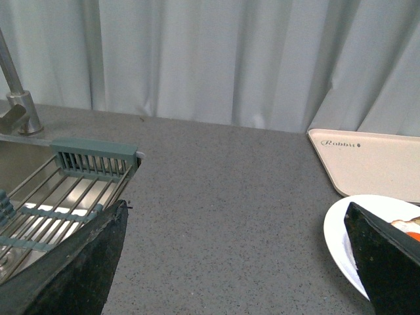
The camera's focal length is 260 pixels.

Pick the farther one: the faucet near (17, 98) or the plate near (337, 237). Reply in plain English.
The faucet is deeper.
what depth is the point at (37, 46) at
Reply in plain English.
Somewhere near 647 millimetres.
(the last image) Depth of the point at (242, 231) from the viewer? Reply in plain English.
Close to 401 millimetres.
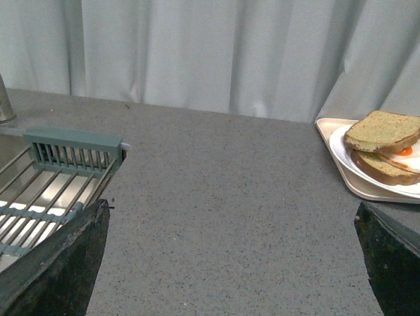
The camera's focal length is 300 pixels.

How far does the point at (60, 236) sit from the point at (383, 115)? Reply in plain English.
roughly 650 millimetres
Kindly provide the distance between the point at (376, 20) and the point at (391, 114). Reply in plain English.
approx 180 millimetres
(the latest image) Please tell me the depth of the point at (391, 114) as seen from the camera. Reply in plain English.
Looks like 589 millimetres.
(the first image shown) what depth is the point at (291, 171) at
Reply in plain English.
548 millimetres or so.
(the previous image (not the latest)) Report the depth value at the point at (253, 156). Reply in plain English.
About 591 millimetres.
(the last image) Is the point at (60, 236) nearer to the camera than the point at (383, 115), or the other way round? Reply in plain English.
It's the point at (60, 236).
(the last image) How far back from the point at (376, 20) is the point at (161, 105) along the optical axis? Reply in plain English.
The point at (161, 105) is 156 millimetres farther back.
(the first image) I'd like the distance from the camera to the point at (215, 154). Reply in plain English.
About 586 millimetres.
